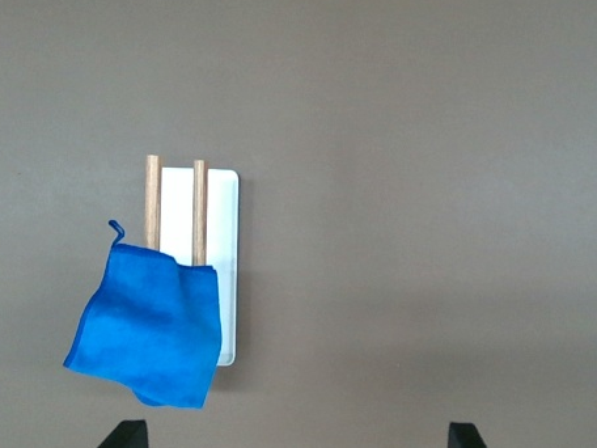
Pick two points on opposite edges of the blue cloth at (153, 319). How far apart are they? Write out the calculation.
Actual size ≈ 13.0 cm
Edge pixels: (90, 299), (220, 341)
Size in the image = √((220 − 90)² + (341 − 299)²) = 137 px
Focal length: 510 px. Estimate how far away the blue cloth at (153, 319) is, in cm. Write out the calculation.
Depth = focal length × actual size / size in the image = 510 × 13.0 / 137 = 48.4 cm
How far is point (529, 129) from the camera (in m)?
0.657
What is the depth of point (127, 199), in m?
0.619
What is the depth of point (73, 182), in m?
0.612
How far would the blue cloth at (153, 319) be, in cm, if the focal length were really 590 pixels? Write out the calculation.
Depth = focal length × actual size / size in the image = 590 × 13.0 / 137 = 56.0 cm
